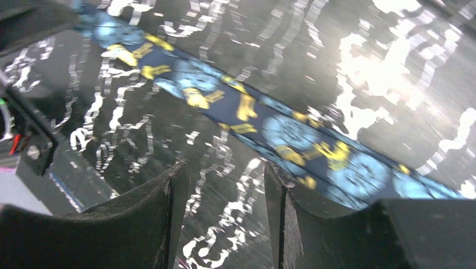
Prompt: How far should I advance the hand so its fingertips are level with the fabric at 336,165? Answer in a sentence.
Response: It's 2.2 centimetres.

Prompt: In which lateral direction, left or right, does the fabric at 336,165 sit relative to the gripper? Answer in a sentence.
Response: It's right for the fabric at 336,165.

